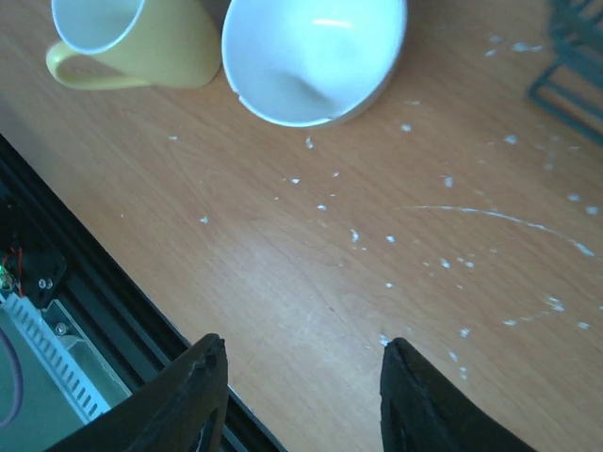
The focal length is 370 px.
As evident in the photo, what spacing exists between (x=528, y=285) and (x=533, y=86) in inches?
5.03

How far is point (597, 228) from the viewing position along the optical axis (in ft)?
0.730

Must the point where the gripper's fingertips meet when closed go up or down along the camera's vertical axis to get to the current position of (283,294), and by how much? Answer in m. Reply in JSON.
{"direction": "down", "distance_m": 0.024}

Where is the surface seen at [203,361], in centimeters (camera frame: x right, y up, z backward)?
(-2.0, -2.8, -7.6)

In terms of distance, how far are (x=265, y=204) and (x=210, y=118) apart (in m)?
0.093

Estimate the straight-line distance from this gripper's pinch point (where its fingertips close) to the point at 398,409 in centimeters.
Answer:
2.6

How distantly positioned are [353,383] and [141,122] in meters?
0.297

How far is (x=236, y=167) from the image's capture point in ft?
1.020

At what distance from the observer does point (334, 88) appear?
10.78 inches

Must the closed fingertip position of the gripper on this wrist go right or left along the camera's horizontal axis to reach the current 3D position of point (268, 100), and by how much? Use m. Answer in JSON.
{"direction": "left", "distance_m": 0.024}

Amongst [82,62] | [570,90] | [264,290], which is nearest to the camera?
[570,90]

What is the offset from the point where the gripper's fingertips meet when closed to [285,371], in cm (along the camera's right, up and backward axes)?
(-1.5, -8.6, -20.2)

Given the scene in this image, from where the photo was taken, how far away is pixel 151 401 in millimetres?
60

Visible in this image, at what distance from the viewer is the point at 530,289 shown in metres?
0.235

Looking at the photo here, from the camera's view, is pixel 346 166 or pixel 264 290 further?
pixel 264 290

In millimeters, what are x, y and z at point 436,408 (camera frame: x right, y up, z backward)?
(22, -30, -60)

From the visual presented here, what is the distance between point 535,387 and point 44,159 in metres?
0.490

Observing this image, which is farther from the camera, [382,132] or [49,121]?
[49,121]

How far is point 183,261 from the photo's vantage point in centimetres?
33.1

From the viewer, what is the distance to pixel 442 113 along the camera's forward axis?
0.254 m

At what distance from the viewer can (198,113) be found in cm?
32.4

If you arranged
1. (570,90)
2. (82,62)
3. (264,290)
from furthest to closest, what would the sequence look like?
(82,62) → (264,290) → (570,90)

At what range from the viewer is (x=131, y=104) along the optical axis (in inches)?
13.82

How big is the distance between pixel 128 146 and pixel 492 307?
1.113 ft

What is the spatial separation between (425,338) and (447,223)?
0.270ft

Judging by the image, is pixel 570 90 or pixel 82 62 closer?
pixel 570 90

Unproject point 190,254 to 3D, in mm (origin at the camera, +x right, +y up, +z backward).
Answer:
(-98, -27, -329)
